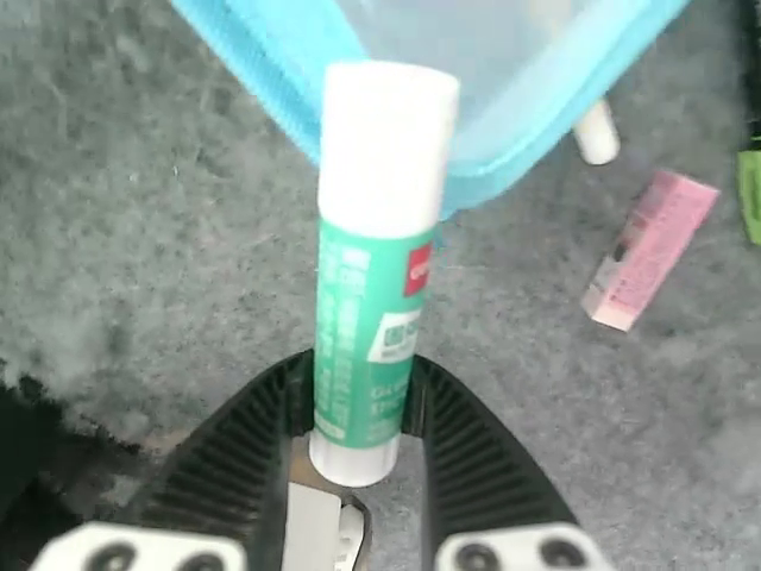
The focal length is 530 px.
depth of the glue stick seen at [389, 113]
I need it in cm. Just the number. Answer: 8.4
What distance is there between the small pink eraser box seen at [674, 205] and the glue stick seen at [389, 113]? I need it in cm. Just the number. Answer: 14.5
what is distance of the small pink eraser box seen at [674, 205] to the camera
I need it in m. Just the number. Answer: 0.189
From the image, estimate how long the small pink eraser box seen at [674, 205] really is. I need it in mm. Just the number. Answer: 60
